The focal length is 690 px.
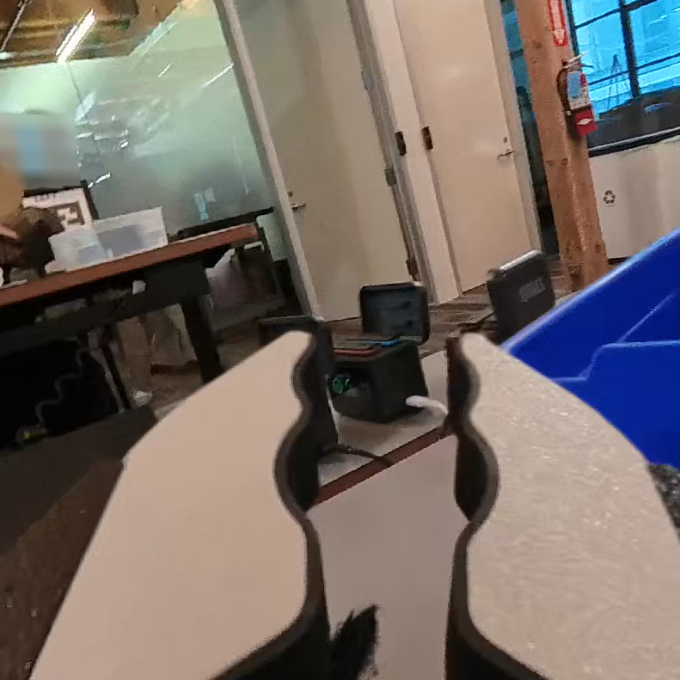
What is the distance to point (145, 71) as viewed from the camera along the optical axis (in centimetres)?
397.0

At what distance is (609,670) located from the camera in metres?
0.064

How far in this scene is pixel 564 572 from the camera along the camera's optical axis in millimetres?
75

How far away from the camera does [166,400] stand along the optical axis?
434.7 centimetres

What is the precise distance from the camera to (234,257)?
4469 mm

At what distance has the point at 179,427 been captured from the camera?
0.101m

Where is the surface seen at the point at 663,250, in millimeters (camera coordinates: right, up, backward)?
(153, 40, -321)

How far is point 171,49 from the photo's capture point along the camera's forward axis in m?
4.052

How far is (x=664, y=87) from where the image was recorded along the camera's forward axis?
4.980 metres

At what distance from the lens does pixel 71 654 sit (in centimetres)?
6.8

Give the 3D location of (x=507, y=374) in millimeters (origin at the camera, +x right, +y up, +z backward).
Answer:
(28, -6, -111)
